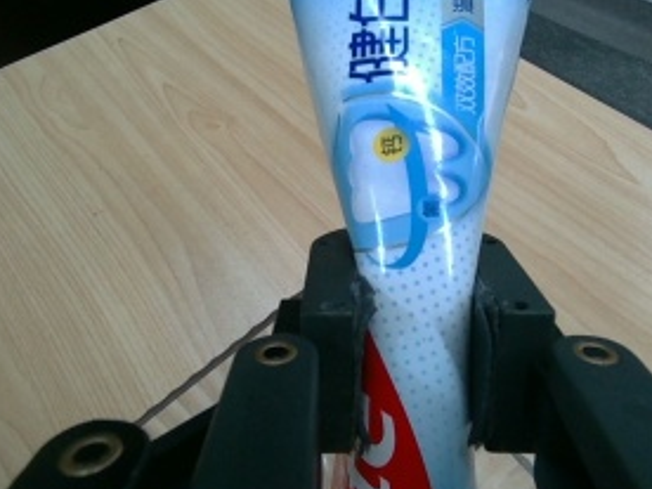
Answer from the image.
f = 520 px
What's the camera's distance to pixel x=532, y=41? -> 1.34 m.
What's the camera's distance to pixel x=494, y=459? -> 0.21 m.
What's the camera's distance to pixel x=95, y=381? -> 0.25 m.
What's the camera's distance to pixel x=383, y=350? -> 0.08 m.
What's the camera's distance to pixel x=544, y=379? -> 0.07 m.
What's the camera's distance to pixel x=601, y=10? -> 1.39 m.
